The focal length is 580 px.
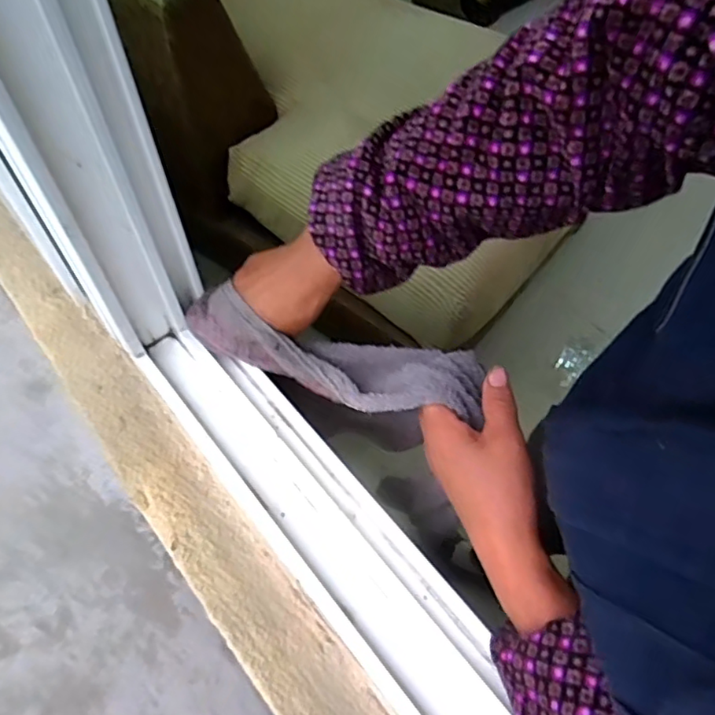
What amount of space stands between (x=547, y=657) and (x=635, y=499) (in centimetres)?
12.0

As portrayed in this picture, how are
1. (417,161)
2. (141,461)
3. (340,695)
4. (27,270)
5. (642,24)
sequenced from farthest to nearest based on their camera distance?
(27,270)
(141,461)
(340,695)
(417,161)
(642,24)

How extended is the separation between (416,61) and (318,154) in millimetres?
386

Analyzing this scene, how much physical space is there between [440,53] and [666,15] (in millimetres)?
1376

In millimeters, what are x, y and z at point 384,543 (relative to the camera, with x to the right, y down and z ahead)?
(19, 135, 419)

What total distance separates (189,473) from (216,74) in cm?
104.4

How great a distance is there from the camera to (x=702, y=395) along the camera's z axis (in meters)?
0.213

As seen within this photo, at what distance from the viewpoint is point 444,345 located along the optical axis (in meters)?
1.250

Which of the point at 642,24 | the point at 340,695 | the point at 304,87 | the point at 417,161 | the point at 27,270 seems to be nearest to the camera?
the point at 642,24

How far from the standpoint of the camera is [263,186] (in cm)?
130.2

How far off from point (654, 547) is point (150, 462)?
0.387 meters

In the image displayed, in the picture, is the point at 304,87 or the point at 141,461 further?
the point at 304,87

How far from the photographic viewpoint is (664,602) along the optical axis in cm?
20.0

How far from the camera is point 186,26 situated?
44.39 inches

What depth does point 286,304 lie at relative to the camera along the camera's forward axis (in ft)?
1.395

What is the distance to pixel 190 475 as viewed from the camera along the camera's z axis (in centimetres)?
47.3

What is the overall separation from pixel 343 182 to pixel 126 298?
8.78 inches

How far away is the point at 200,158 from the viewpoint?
1.341 meters

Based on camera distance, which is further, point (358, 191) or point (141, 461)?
point (141, 461)

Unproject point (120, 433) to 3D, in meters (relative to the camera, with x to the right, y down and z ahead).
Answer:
(-0.203, 0.065, 0.493)

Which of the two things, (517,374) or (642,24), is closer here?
(642,24)

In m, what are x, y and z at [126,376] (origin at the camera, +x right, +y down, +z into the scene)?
(-0.210, 0.017, 0.523)

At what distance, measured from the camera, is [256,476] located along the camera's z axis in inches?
17.56
